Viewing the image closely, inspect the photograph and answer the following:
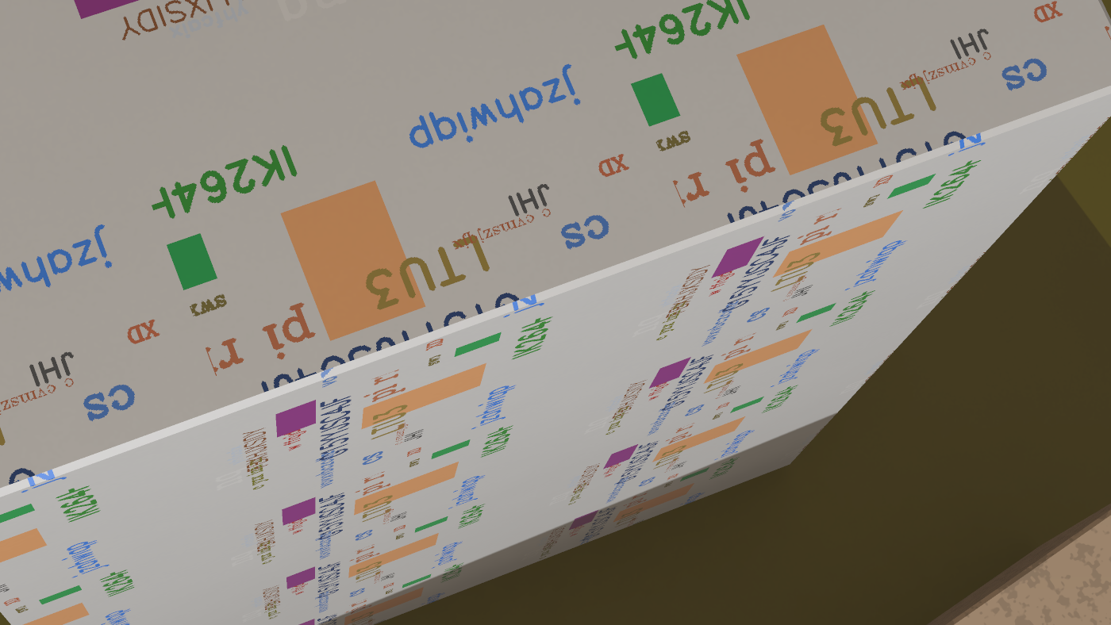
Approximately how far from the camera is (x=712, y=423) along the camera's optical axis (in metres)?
0.413

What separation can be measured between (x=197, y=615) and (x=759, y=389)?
101 mm

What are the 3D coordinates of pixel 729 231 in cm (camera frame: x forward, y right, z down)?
(28.1, 2.1, -1.0)

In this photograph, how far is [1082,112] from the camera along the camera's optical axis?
0.966 ft

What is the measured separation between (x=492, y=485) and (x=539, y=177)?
113 mm

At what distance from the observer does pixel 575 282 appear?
27.7 cm

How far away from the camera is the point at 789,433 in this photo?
46.2cm

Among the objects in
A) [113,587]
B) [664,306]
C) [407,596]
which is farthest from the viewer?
[407,596]

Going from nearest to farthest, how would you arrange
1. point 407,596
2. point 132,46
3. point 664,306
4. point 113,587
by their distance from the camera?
point 132,46 → point 664,306 → point 113,587 → point 407,596

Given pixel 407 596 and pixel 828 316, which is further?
pixel 407 596

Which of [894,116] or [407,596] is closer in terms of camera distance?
[894,116]

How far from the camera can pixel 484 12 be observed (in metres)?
0.285

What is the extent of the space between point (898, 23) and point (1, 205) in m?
0.110

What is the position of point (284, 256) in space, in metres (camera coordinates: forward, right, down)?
(0.274, -0.031, -0.007)

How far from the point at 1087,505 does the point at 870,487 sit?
4.8 cm

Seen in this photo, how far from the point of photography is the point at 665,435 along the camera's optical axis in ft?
1.331

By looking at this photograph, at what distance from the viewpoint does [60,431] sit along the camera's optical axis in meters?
0.266

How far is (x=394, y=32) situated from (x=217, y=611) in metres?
0.146

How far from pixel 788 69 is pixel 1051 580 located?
0.543 feet

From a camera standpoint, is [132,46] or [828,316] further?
[828,316]

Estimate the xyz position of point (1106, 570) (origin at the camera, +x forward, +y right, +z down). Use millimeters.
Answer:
(422, 98, 46)

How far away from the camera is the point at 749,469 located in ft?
1.608

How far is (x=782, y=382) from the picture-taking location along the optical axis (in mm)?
401
